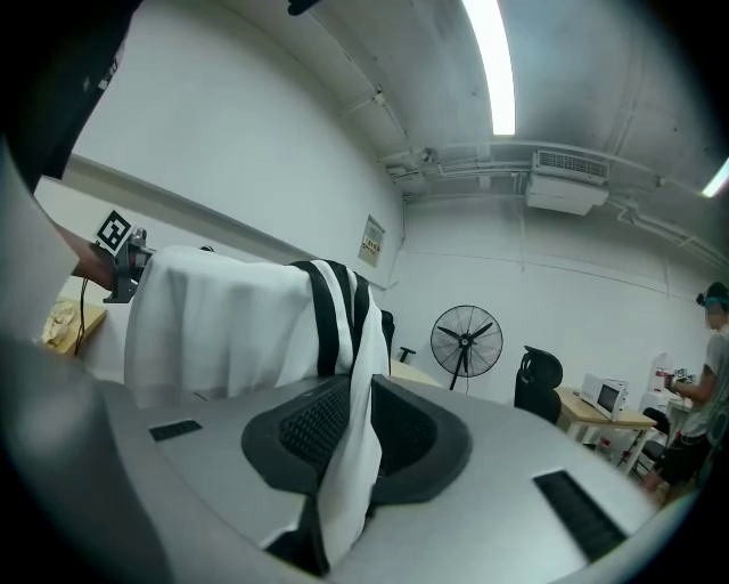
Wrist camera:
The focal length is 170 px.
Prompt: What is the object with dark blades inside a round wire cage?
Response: It is an electric fan.

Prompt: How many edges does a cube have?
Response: Twelve edges.

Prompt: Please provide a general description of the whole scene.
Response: The photo shows a white-walled indoor workspace through a wide-angle lens, with white and black striped fabric held up in the foreground near a gripper. Behind it are a fan, an office chair and a table with a white appliance on it. A person stands at the right edge, and a long light and an air-conditioning unit are visible overhead.

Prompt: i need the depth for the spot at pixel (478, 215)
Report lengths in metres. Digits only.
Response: 2.07

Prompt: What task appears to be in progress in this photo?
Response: A piece of white fabric with black stripes appears to be being handled with grippers, possibly for folding or hanging.

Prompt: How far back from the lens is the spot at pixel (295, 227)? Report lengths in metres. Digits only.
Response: 1.25

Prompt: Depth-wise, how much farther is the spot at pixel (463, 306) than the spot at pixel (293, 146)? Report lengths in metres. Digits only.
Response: 0.70

